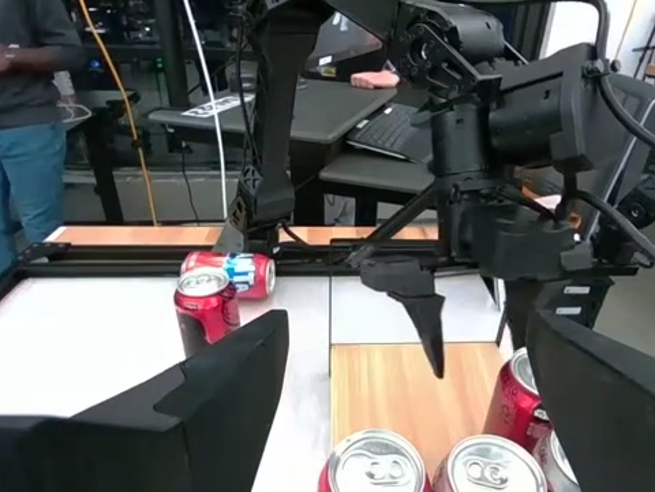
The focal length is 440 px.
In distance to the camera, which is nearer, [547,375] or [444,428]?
[547,375]

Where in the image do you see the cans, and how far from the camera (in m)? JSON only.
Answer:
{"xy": [381, 469], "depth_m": 0.241}

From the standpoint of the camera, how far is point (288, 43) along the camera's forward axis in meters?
0.511

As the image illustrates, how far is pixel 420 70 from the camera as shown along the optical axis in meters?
0.331

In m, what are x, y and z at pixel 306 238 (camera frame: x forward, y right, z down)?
(0.819, -0.037, -0.014)

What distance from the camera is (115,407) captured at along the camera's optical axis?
0.206 feet

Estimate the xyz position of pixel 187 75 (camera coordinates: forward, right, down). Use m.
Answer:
(1.060, -0.324, -0.396)

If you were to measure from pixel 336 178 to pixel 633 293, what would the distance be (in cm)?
187.2

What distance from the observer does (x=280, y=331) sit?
9.7 centimetres

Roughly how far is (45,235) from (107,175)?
62.2 cm

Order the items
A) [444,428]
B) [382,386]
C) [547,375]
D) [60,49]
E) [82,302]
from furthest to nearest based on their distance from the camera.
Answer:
[60,49] → [82,302] → [382,386] → [444,428] → [547,375]

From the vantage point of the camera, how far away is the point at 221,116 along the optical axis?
3.375 ft

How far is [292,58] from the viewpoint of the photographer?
527 mm

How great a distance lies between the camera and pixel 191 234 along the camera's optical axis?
81.4 cm

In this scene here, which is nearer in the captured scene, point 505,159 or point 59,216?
point 505,159

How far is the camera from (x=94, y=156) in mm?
2157

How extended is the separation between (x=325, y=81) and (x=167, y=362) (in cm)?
113.4

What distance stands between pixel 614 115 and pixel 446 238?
5.38 inches
